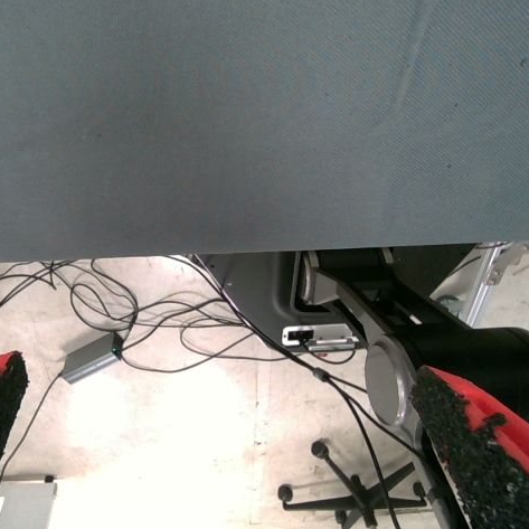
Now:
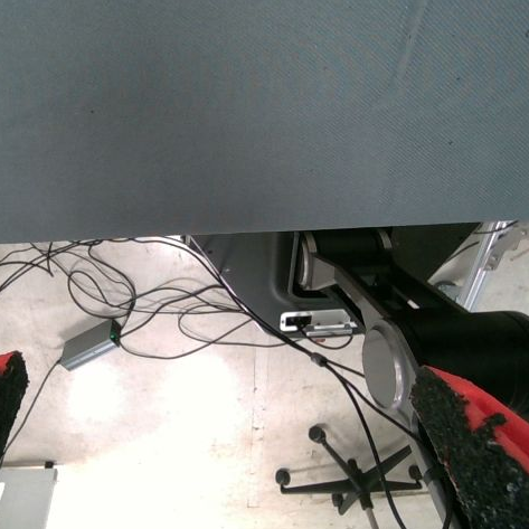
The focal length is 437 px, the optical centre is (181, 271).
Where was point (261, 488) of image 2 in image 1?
[263, 504]
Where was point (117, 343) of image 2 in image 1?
[119, 357]
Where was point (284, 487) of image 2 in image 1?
[287, 503]
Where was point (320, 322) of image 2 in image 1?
[322, 337]
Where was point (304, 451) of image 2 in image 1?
[307, 466]
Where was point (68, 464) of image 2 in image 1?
[69, 478]
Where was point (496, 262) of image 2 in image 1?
[498, 276]
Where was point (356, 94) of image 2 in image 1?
[356, 119]
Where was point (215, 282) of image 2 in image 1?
[217, 296]
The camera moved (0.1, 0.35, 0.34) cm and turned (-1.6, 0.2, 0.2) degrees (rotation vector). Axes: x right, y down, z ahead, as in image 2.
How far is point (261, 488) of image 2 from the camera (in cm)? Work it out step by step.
In image 1: (263, 504)
Lens distortion: small
Corrected for the turn = (263, 504) rotated by (1.6, -0.2, -0.2) degrees = (261, 488)
Shift in x = 261 - 261 = 0 px, too small to triangulate
Depth by eye ≈ 204.5 cm
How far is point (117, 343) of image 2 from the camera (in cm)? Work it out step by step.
In image 1: (119, 357)
Lens distortion: small
Corrected for the turn = (119, 357) rotated by (1.6, -0.2, -0.2) degrees = (118, 345)
Shift in y = 345 - 343 = 2 px, too small to triangulate
Depth by eye ≈ 142.2 cm
